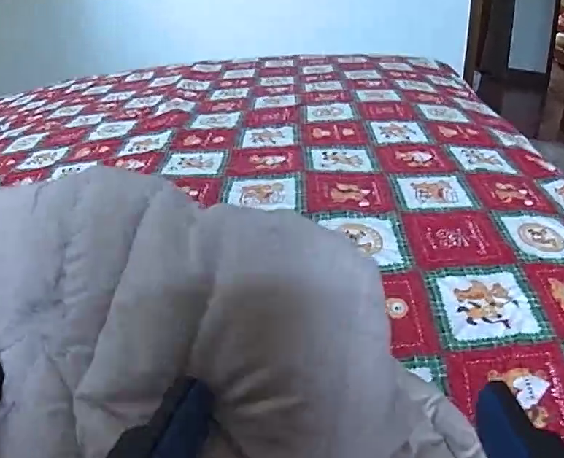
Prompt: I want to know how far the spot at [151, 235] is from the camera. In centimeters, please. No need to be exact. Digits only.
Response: 14

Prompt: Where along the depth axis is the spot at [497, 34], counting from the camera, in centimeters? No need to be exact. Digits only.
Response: 342

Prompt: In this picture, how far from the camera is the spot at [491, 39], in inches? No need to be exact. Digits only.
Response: 136

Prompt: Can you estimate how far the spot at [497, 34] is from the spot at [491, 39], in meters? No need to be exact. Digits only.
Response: 0.08

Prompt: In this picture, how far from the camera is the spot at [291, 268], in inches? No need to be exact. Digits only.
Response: 5

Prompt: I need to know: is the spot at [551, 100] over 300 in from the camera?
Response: No

